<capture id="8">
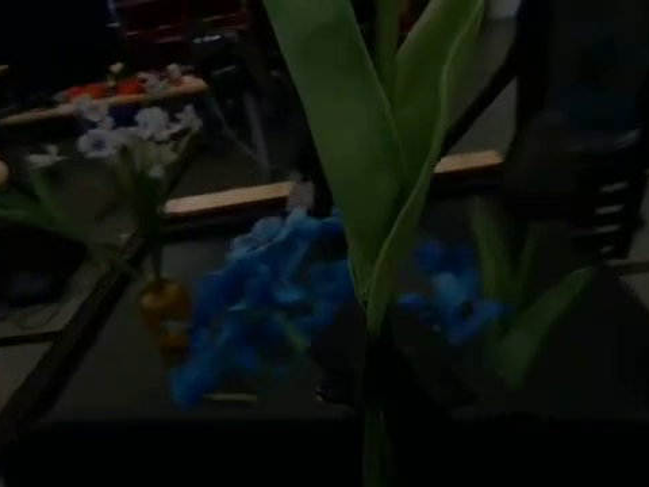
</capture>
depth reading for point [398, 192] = 10.2 centimeters
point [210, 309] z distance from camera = 21.2 centimeters
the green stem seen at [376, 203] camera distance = 10.2 centimeters
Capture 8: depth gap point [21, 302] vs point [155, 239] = 181.2 centimeters
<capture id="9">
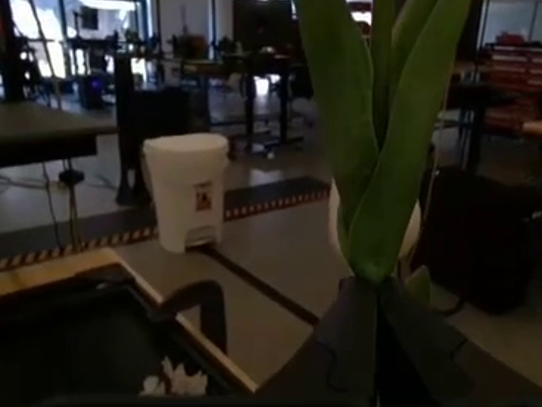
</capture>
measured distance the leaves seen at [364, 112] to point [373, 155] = 1.0 centimeters
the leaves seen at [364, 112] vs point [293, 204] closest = the leaves seen at [364, 112]
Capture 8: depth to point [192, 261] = 78.7 centimeters
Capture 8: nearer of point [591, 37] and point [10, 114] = point [591, 37]
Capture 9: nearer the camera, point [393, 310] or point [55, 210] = point [393, 310]
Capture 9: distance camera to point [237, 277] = 248.0 centimeters
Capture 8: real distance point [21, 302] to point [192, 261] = 209.7 centimeters
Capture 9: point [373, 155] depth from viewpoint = 10.8 centimeters
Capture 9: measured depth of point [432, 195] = 231.5 centimeters
